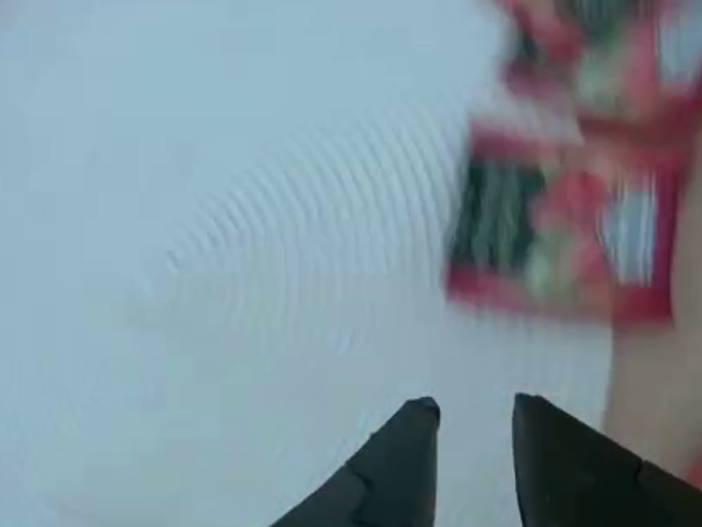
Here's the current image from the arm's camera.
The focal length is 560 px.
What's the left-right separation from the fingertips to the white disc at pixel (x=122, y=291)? 13.2 centimeters left
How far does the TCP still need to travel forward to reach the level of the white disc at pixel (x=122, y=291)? ~12.0 centimeters
